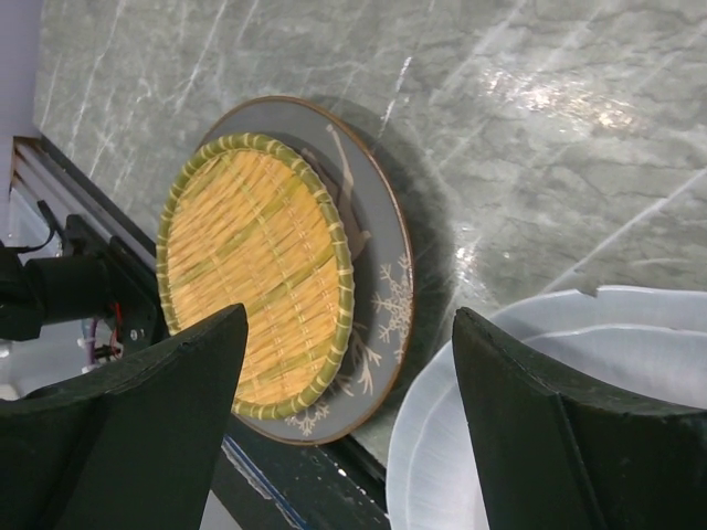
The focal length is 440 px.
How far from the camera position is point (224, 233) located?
11.46 inches

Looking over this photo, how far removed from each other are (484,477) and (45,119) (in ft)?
2.04

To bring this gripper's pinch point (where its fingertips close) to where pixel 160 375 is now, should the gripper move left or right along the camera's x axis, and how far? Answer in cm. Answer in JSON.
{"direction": "left", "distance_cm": 3.6}

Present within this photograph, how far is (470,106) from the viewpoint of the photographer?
209mm

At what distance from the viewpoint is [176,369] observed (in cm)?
9.5

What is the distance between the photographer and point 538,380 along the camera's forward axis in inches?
3.28

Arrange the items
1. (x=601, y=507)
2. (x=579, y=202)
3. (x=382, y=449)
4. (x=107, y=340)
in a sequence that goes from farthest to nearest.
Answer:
1. (x=107, y=340)
2. (x=382, y=449)
3. (x=579, y=202)
4. (x=601, y=507)

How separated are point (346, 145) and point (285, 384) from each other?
14.5cm

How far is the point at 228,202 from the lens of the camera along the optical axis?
0.28m

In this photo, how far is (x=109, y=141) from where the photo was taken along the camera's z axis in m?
0.42

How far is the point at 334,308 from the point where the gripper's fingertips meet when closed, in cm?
8.7

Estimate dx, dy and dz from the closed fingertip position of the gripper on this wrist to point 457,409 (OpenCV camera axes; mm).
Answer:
(44, 41, 27)

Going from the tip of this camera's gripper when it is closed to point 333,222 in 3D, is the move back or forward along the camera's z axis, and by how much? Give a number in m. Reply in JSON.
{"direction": "forward", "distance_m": 0.074}

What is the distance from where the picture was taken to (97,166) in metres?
0.45

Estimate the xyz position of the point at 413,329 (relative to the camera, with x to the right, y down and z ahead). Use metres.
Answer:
(0.028, 0.037, 0.238)

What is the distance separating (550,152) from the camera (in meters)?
0.19

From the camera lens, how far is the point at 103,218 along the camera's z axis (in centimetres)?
44.6

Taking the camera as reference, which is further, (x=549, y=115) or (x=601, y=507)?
(x=549, y=115)

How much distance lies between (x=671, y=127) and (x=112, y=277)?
0.44m

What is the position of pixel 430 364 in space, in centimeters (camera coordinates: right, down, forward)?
(2.9, 4.4, 18.5)

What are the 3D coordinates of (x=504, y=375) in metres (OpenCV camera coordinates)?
(0.031, 0.025, 0.094)

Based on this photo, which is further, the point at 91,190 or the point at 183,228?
the point at 91,190

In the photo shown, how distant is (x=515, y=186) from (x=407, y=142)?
0.206 feet

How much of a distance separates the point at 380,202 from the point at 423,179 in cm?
2.8

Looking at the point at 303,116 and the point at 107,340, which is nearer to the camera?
the point at 303,116

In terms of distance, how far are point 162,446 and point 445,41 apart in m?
0.21

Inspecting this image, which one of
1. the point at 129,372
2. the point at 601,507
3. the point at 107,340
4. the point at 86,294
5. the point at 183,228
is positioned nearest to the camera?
the point at 601,507
